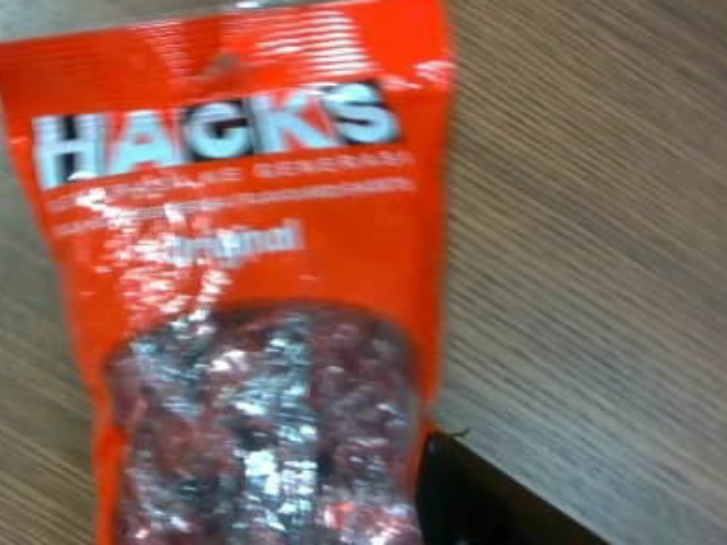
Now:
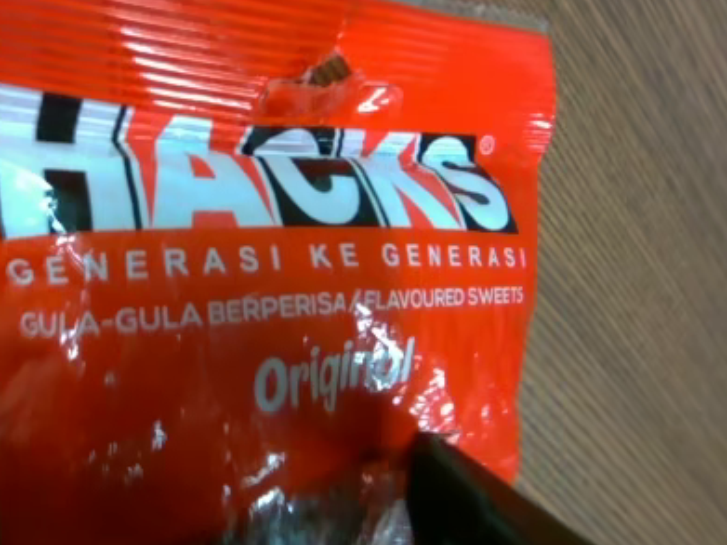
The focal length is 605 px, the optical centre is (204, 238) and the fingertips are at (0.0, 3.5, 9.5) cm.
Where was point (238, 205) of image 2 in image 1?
[161, 155]
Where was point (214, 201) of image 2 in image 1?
[146, 155]
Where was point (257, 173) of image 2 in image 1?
[176, 136]
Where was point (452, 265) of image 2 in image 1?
[322, 170]
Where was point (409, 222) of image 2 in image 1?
[283, 148]
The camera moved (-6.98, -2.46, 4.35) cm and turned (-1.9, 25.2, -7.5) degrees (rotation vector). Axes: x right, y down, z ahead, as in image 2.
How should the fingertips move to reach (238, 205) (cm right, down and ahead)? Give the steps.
Same point in image 1: (161, 155)
Lens distortion: small
Corrected for the turn = (161, 155) rotated by (1.9, -25.2, 7.5) degrees = (-120, 96)
Shift in x = -120 - 238 = -358 px
Pixels from centre = -120 - 204 = -324 px
Depth = (focal length · move right - pixels from centre · move ahead) / shift = (605 · (-6.98) - (-324) · 4.35) / (-358) = (-4222.9 - (-1409.4)) / (-358) = -2813.5 / (-358) = 7.9 cm
Right of the camera = (x - centre x) · depth / focal length = (238 - 204) · 7.9 / 605 = 0.4 cm
Down from the camera = (y - centre y) · depth / focal length = (205 - 238) · 7.9 / 605 = -0.4 cm
From the fingertips = (right, down, depth) - fingertips = (0.4, -0.4, 7.9) - (0.0, 3.5, 9.5) = (0.4, -3.9, -1.6) cm
Would the fingertips close on that exact spot? no
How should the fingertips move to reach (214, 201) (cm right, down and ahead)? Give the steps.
Same point in image 1: (146, 155)
Lens distortion: small
Corrected for the turn = (146, 155) rotated by (1.9, -25.2, 7.5) degrees = (-139, 92)
Shift in x = -139 - 214 = -353 px
Pixels from centre = -139 - 204 = -343 px
Depth = (focal length · move right - pixels from centre · move ahead) / shift = (605 · (-6.98) - (-343) · 4.35) / (-353) = (-4222.9 - (-1492.05)) / (-353) = -2730.85 / (-353) = 7.7 cm
Right of the camera = (x - centre x) · depth / focal length = (214 - 204) · 7.7 / 605 = 0.1 cm
Down from the camera = (y - centre y) · depth / focal length = (201 - 238) · 7.7 / 605 = -0.5 cm
From the fingertips = (right, down, depth) - fingertips = (0.1, -0.5, 7.7) - (0.0, 3.5, 9.5) = (0.1, -4.0, -1.8) cm
Would the fingertips close on that exact spot? no
